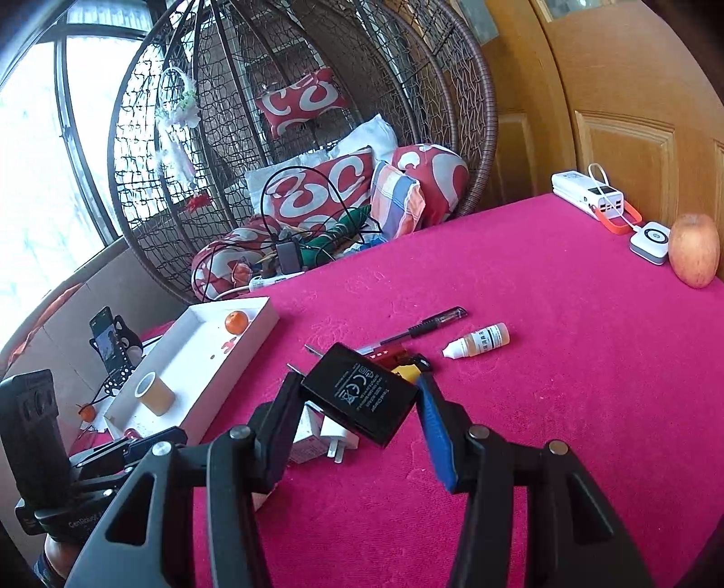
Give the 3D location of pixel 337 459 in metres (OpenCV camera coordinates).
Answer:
(-0.017, 0.122, 0.195)

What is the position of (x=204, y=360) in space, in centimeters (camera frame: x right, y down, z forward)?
(-25.2, 9.0, 39.9)

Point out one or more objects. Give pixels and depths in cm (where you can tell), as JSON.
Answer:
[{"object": "power bank", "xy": [588, 192]}, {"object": "apple", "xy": [693, 250]}, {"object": "black charger", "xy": [360, 400], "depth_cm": 10.6}]

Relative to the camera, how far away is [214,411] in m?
0.289

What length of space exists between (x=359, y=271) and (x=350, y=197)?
0.472 meters

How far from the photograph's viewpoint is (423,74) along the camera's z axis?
1.929 feet

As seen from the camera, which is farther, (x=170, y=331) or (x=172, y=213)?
(x=172, y=213)

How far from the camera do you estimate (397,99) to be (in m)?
0.739

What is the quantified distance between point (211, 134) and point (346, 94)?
52.0cm

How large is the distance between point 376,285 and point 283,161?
0.877m

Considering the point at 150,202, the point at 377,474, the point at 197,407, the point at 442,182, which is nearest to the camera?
the point at 377,474

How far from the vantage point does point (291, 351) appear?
34.4 cm

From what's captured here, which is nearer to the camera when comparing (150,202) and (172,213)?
(150,202)

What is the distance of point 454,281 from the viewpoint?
331 millimetres

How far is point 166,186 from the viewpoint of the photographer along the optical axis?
0.674m

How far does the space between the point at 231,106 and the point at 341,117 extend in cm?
43.2

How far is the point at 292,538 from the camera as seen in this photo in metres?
0.154

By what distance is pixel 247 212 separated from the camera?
927 millimetres
